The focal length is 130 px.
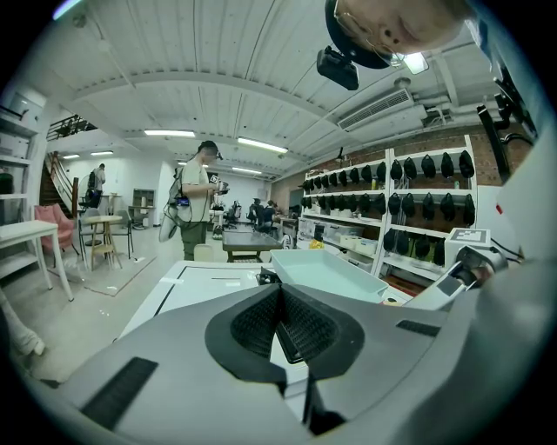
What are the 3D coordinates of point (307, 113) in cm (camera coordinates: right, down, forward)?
(52.0, -192.3, 193.1)

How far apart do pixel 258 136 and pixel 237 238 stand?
316.1 cm

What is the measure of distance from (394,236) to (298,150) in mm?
3828

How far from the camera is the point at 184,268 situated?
0.412m

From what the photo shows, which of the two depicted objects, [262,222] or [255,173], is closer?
[262,222]

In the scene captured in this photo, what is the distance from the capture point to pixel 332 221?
271.2 cm

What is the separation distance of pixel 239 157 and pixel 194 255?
468.1 centimetres

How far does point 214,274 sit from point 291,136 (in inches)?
147.22

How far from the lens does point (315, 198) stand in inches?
117.92

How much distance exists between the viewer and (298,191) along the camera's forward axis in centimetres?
419.9

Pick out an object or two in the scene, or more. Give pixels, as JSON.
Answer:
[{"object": "pan", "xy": [322, 271]}]

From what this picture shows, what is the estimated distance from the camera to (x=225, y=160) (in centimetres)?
484.9

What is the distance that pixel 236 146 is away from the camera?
3.743 m

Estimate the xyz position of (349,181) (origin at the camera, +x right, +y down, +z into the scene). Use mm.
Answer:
(1300, -730, 2187)

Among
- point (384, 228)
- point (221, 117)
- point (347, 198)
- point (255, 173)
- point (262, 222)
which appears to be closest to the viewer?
point (384, 228)

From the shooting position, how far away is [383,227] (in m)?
1.462

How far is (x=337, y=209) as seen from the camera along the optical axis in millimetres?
2386

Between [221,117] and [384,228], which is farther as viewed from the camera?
[221,117]
